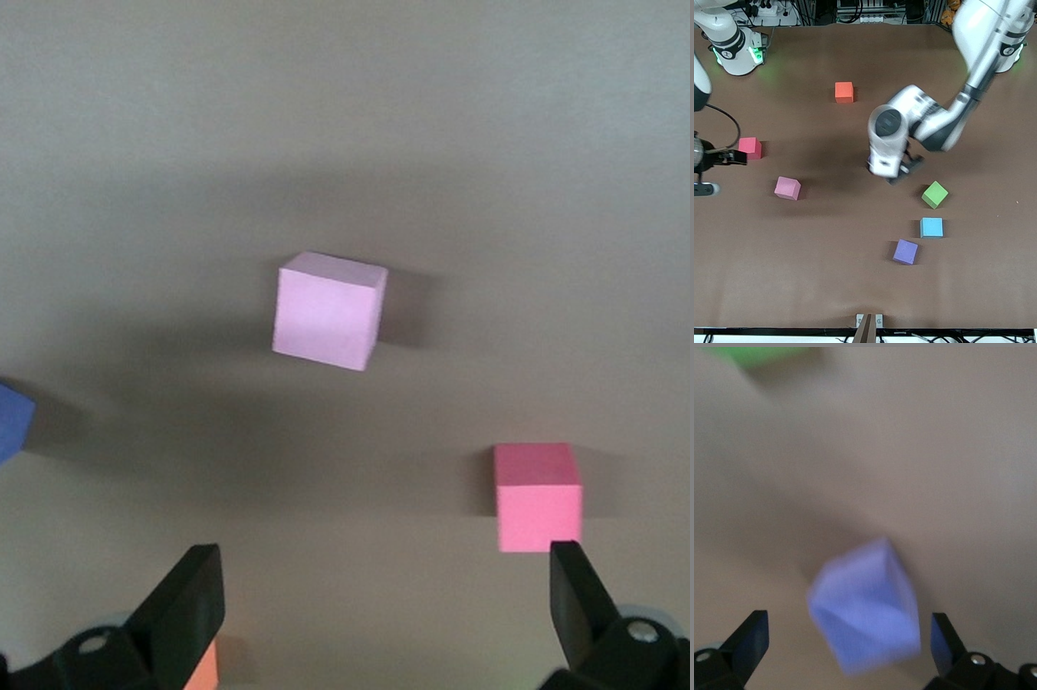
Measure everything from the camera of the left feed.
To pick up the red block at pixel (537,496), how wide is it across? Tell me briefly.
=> Something like 6.2 cm.
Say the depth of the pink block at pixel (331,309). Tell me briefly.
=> Approximately 36.2 cm.
